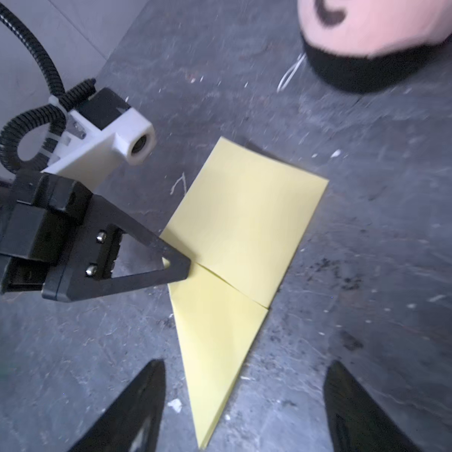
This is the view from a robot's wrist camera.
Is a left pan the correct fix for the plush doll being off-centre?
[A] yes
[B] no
[B]
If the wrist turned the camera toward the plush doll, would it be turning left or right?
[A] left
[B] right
[B]
